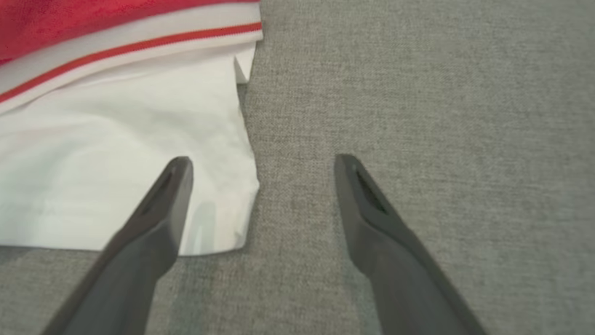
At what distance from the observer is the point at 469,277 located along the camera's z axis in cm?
11.9

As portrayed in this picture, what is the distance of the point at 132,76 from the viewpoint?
144 mm

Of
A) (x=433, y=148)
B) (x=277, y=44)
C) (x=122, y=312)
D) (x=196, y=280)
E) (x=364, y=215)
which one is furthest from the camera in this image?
(x=277, y=44)

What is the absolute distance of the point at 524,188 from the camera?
133 millimetres

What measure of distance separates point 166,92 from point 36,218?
0.211 feet

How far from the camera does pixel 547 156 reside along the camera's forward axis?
139 mm

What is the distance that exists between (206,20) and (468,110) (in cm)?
11.2

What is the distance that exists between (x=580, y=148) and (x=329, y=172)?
9.1cm

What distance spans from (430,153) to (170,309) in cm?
10.4

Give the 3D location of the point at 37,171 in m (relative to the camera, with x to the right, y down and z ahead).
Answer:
(-0.093, 0.002, 0.118)

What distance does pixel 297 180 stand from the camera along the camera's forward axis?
0.132 meters

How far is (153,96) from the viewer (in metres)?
0.133

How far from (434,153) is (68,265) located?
0.135m

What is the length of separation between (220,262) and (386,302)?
0.058 m

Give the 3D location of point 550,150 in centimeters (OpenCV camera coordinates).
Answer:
(9.1, -0.7, 14.1)

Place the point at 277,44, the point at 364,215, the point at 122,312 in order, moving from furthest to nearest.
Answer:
the point at 277,44 → the point at 364,215 → the point at 122,312

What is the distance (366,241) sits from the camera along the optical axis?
88 millimetres

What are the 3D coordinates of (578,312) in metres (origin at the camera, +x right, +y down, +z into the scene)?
(0.081, 0.042, 0.116)

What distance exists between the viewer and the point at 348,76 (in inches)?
6.12

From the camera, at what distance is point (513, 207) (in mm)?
130

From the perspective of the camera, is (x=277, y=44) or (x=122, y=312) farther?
(x=277, y=44)

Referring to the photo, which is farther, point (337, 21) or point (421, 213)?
point (337, 21)

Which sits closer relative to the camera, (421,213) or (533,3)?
(421,213)
